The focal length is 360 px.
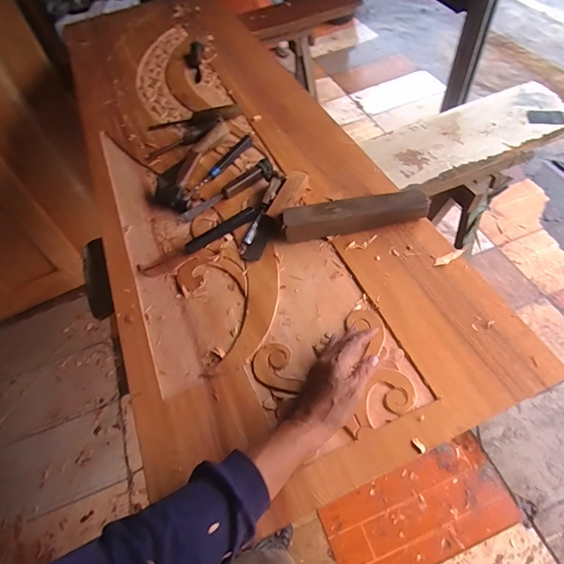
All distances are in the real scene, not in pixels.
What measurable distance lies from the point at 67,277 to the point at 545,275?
2.190m

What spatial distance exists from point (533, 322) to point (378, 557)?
3.482ft

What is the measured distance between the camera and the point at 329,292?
62.3 centimetres

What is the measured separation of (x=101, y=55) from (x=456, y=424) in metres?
1.431

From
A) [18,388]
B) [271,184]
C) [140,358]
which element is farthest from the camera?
[18,388]

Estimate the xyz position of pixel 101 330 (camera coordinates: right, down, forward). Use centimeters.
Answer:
(-81.7, 21.9, 164.9)

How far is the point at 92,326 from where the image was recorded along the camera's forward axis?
5.421 feet

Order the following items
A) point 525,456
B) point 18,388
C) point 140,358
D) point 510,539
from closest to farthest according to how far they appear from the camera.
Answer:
point 140,358, point 510,539, point 525,456, point 18,388

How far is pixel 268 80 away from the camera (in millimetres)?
1040

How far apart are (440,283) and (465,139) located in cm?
42.8

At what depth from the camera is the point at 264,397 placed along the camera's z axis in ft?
1.741

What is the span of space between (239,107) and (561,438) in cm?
149.1

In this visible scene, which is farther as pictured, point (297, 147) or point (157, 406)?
point (297, 147)

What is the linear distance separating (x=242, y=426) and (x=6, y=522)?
1.329 meters

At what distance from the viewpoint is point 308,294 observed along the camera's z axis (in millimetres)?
627

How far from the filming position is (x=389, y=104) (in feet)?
7.728

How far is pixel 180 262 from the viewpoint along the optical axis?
69.1 cm

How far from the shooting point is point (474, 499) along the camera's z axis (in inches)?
46.75

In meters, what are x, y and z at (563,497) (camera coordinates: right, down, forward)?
(0.898, 0.687, 1.164)

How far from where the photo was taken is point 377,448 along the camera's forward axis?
0.479 m

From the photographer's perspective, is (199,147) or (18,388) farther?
(18,388)

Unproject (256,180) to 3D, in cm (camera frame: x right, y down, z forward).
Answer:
(-5.6, -21.7, 78.2)

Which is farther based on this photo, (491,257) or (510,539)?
(491,257)
